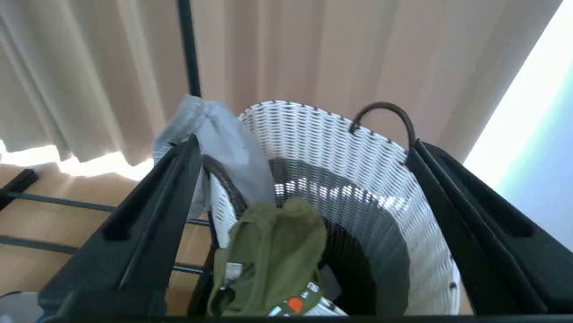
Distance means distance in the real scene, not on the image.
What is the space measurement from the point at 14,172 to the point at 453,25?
137.9cm

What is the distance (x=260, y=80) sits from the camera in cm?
83.7

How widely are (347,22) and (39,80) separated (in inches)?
33.38

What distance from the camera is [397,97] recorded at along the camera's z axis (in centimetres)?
85.9

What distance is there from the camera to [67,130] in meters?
0.912

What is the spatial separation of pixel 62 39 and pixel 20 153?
18.78 inches

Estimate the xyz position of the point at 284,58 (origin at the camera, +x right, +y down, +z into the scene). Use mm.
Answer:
(0, -285, 799)

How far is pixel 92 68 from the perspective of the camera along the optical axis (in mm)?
782

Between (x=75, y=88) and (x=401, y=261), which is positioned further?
(x=75, y=88)

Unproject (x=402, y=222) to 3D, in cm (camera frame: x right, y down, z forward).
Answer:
(20.3, 10.3, 50.4)

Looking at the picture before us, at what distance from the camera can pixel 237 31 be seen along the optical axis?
2.451 ft

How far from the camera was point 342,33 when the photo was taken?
75.4 cm

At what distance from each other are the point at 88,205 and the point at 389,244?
0.868m

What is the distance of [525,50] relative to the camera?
64.0 centimetres

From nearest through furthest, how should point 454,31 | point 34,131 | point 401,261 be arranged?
point 401,261, point 454,31, point 34,131

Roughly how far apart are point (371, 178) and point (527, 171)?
1.225ft

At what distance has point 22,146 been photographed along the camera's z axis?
955 millimetres

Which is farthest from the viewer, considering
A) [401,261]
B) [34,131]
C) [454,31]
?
[34,131]

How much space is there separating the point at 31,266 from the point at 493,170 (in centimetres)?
121.1

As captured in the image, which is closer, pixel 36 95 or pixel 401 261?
pixel 401 261

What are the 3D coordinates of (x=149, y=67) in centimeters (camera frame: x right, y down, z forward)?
(-37.4, -26.4, 80.4)

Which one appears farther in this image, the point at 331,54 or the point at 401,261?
the point at 331,54

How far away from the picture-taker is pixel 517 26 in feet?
2.061
